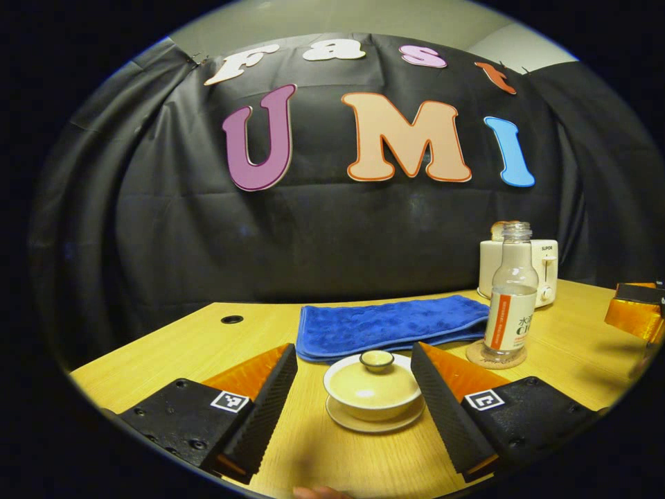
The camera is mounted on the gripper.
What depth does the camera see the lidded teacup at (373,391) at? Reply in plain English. It's roughly 12.2 cm from the lens.
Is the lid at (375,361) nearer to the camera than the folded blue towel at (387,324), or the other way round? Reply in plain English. The lid, I think.
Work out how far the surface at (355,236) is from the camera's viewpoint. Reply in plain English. Close to 53.3 cm.
